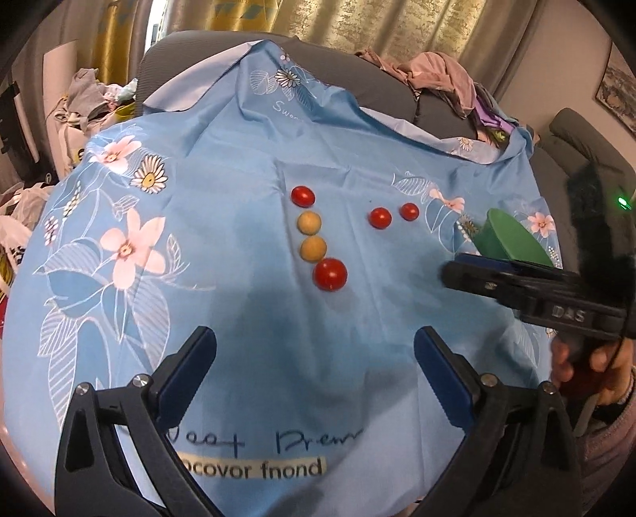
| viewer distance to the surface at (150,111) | 38.4 cm |
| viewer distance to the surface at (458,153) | 62.0 cm |
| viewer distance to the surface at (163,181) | 24.6 cm |
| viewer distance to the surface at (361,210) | 33.5 cm |
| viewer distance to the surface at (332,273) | 22.0 cm |
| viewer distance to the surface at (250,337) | 17.6 cm |
